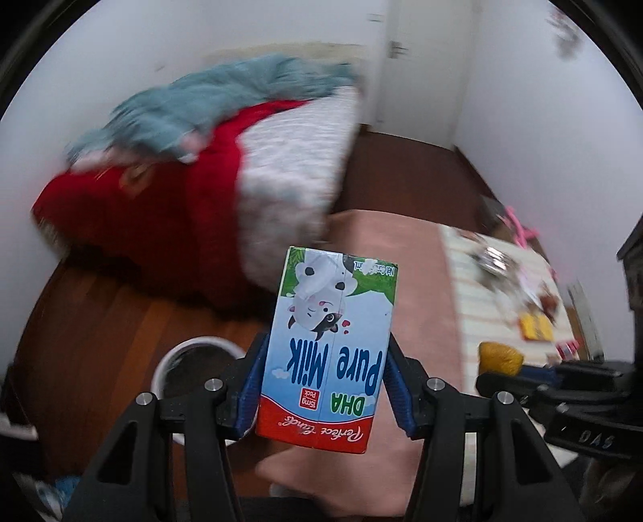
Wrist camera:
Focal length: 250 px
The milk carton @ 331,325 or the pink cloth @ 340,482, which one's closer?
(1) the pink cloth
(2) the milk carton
2
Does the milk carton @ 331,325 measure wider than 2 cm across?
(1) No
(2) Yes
2
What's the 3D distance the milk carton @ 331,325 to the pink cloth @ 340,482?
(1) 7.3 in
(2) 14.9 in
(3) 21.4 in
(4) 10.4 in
4
